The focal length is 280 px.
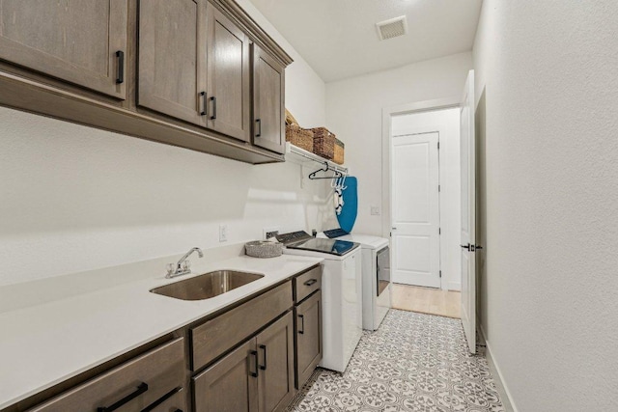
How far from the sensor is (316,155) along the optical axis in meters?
2.59

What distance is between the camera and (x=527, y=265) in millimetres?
1275

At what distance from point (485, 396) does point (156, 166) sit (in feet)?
8.08

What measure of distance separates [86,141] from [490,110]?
8.09 ft

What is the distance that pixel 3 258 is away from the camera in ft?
3.23

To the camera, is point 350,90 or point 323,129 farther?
point 350,90

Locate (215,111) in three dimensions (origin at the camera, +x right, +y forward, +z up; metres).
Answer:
(-0.49, 1.46, 0.49)

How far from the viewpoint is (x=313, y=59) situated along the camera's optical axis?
314 cm

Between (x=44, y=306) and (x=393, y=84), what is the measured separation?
11.7 ft

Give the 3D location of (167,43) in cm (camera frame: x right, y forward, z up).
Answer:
(-62, 121, 71)

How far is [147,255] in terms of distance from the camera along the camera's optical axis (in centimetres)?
146

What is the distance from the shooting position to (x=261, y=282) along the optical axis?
1381 mm

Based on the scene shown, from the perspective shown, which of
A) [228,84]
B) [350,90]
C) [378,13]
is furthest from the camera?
[350,90]

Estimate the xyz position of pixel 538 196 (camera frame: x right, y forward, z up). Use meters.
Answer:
(0.94, 1.14, 0.04)

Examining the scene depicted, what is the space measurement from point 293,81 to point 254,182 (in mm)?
1297

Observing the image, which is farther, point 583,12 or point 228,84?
point 228,84

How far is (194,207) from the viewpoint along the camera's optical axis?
68.7 inches

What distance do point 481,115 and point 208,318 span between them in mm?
2634

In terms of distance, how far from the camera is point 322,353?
2.06 metres

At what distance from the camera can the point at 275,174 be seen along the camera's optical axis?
2555 mm

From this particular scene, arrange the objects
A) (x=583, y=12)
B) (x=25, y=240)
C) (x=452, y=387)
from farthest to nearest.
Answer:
(x=452, y=387) → (x=25, y=240) → (x=583, y=12)

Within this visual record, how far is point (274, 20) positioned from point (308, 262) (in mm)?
2147
